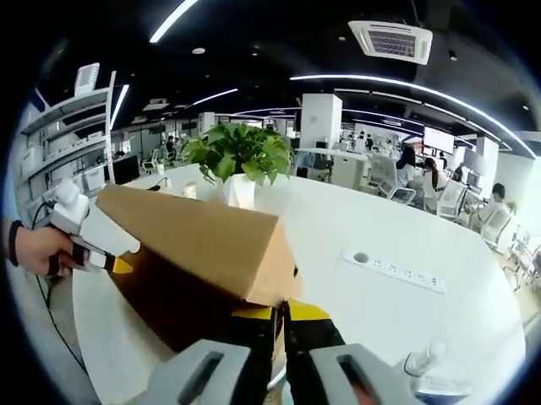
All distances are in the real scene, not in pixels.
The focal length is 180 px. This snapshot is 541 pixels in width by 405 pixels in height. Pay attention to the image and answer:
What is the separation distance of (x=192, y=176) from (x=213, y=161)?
671 millimetres

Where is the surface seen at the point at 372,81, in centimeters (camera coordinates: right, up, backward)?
(246.0, 361.4, -321.9)

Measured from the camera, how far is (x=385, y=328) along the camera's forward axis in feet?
0.70

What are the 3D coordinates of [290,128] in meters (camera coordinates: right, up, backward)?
(0.370, 3.103, -5.703)

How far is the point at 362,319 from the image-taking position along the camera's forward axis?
0.24 meters

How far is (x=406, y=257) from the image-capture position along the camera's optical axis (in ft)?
1.25

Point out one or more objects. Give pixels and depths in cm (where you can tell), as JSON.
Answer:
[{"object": "box", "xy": [211, 253], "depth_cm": 8.4}, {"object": "white power strip", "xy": [397, 270], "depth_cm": 34.2}, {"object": "brown lid", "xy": [199, 232]}, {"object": "clear plastic bottle", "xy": [423, 363]}]

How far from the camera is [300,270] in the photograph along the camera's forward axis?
35.5 centimetres

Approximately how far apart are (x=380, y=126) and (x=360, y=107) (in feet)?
3.38

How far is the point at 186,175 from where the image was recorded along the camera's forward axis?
112.7cm

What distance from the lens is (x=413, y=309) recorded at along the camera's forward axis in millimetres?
236

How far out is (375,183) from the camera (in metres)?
2.49

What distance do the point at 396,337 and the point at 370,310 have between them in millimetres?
73

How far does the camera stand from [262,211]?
611 millimetres

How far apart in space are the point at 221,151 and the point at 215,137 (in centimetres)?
8.2

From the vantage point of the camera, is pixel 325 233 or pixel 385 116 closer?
pixel 325 233

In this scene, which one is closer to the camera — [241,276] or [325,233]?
[241,276]

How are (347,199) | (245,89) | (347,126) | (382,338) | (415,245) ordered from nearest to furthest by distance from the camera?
(382,338)
(415,245)
(347,199)
(245,89)
(347,126)
